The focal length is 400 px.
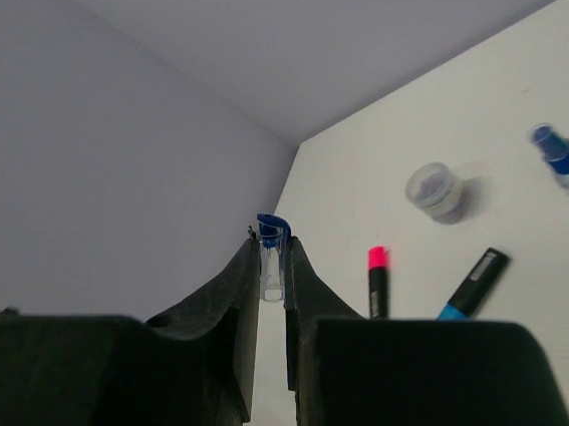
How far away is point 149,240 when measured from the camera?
81.4 cm

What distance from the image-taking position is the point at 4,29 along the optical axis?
2.414ft

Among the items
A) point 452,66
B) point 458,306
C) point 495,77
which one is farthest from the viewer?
point 452,66

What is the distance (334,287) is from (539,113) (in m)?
0.351

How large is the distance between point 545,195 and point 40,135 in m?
0.815

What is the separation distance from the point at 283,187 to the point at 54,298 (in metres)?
0.554

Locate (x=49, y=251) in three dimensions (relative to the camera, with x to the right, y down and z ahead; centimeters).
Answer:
(-42.7, 6.9, 71.8)

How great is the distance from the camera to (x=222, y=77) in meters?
0.889

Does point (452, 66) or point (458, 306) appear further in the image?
point (452, 66)

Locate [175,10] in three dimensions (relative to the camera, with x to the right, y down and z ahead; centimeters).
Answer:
(-21.2, -39.3, 74.8)

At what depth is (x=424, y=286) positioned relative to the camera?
18.03 inches

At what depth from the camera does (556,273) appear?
1.126ft

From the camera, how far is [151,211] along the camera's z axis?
0.826 meters

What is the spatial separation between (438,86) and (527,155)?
250 millimetres

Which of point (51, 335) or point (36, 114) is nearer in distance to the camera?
point (51, 335)

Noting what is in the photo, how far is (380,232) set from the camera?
0.571 m

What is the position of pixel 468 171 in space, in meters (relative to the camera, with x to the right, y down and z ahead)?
(0.230, -0.052, 0.487)

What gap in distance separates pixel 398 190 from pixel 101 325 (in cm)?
58.1

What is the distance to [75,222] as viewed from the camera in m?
0.748

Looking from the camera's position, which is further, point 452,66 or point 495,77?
point 452,66

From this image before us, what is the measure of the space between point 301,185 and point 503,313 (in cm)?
56.0

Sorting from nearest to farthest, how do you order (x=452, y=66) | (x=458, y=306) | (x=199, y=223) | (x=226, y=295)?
(x=226, y=295) < (x=458, y=306) < (x=452, y=66) < (x=199, y=223)

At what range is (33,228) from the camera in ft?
2.329
